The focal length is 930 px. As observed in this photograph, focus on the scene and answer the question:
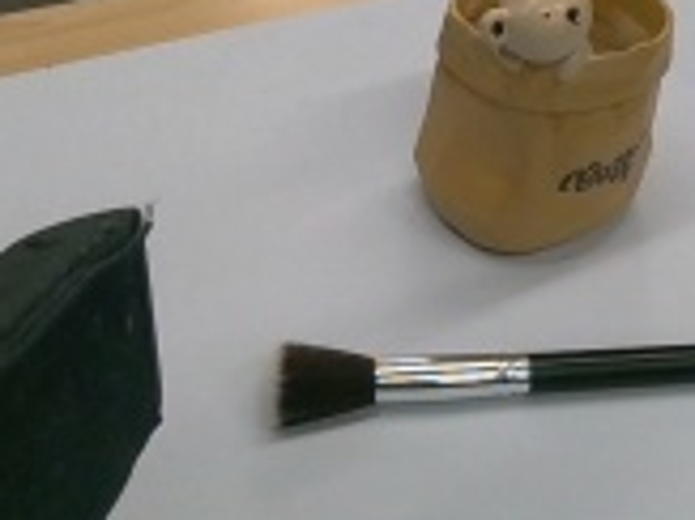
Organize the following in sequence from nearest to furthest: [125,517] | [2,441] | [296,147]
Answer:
[2,441]
[125,517]
[296,147]

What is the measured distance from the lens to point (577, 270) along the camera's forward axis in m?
0.32

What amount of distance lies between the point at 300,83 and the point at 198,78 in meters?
0.04

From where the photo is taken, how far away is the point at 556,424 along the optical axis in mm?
268

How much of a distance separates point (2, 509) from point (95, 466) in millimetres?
16

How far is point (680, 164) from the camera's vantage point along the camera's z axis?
36.0 cm

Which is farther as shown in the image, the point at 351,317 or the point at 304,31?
the point at 304,31

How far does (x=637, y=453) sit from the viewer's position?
260 millimetres

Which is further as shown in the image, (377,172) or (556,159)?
(377,172)

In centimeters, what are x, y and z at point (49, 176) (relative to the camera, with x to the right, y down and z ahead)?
(-10.9, -3.1, 35.6)

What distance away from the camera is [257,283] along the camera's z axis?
1.027 ft

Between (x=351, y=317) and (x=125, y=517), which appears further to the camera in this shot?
(x=351, y=317)

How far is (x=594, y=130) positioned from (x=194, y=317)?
14.1 cm

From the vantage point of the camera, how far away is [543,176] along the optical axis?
293 millimetres

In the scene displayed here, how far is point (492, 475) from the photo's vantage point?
0.26 meters

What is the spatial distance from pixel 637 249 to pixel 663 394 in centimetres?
6.6

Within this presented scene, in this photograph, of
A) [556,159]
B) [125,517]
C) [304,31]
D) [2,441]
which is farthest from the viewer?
[304,31]

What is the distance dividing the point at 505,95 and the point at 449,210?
51 mm

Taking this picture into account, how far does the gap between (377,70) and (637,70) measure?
154 mm

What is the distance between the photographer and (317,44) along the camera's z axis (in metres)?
0.43

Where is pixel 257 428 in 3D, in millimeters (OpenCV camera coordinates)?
(-24, 47, 270)

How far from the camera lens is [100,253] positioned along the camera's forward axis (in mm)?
89

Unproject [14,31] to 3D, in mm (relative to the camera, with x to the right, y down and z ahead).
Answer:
(-162, -114, 472)
